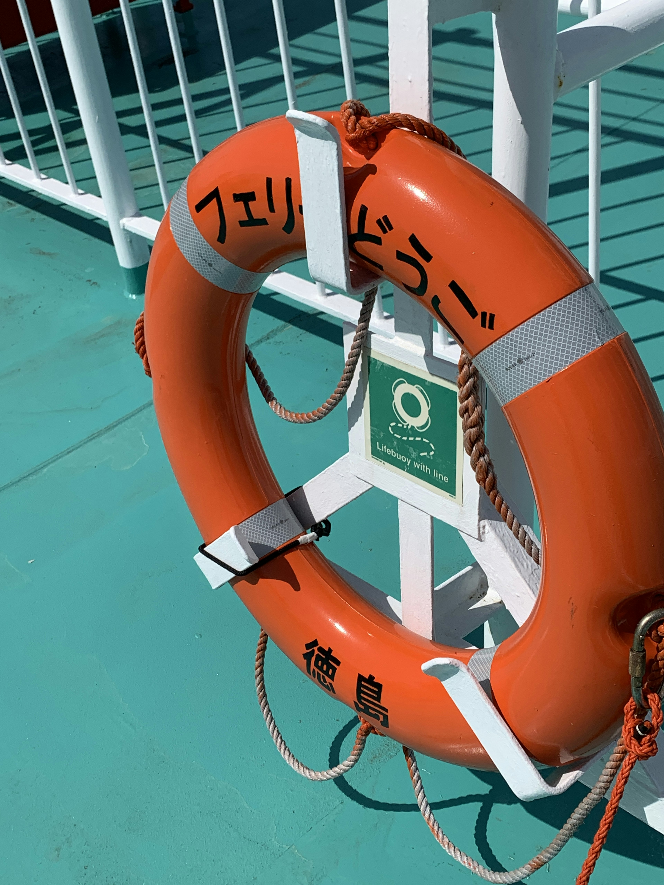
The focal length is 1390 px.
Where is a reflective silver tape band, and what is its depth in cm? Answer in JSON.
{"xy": [547, 343], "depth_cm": 132.8}
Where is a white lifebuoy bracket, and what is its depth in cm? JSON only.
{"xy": [498, 733], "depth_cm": 149.1}
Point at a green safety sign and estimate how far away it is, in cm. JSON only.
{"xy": [413, 423], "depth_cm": 160.5}
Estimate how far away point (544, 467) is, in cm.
135.7
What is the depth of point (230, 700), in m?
2.03
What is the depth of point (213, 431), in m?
1.76
